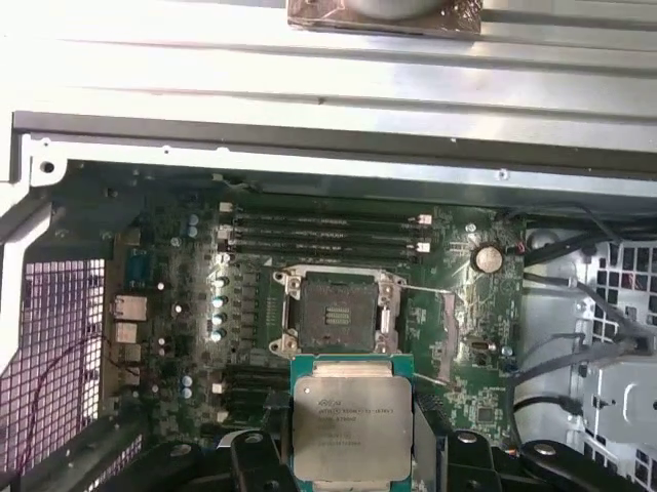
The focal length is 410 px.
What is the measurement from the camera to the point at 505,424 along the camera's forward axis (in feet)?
1.058

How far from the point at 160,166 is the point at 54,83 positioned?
0.237m

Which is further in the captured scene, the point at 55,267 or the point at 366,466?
the point at 55,267

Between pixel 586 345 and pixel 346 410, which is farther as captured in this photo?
pixel 586 345

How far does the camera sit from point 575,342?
13.19 inches

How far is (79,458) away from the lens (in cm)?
24.9

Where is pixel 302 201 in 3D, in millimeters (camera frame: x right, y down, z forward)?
(-19, -40, 318)

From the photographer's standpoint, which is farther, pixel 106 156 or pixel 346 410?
pixel 106 156

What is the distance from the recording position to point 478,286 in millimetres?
321

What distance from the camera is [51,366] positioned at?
0.227 meters

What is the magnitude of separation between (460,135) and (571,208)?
10.4cm

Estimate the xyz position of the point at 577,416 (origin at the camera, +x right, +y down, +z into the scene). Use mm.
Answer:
(207, 136, 333)

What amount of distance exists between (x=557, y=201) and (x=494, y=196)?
50mm

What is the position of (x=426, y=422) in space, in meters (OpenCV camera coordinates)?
(0.032, 0.054, 0.129)

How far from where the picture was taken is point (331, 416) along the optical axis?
0.482ft

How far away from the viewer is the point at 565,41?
34.0 centimetres

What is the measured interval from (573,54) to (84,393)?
17.96 inches

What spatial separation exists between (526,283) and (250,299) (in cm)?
22.5

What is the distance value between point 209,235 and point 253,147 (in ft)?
0.545

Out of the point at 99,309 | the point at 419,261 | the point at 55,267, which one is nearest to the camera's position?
the point at 55,267

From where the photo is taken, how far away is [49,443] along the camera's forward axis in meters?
0.230

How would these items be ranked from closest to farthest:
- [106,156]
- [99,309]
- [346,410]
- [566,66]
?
[346,410], [106,156], [99,309], [566,66]

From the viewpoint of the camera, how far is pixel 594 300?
0.319m
